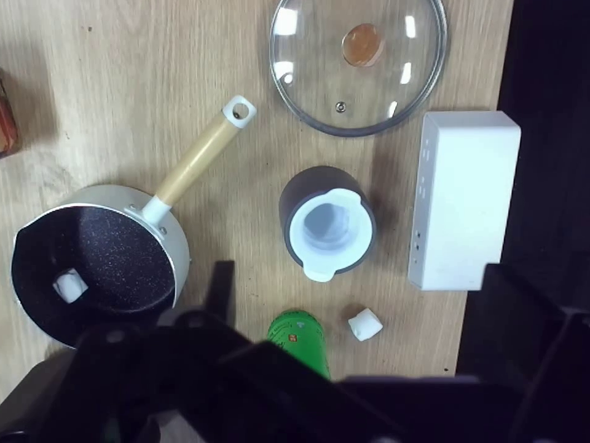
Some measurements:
depth of the point at column 241, row 423:
9.7 centimetres
camera-to-point at column 255, row 408 distance:
8.9 centimetres
the point at column 386, row 234 / the point at column 501, row 203 distance:
13.0 centimetres
closer one (the point at column 386, row 234, the point at column 402, row 410):
the point at column 402, row 410
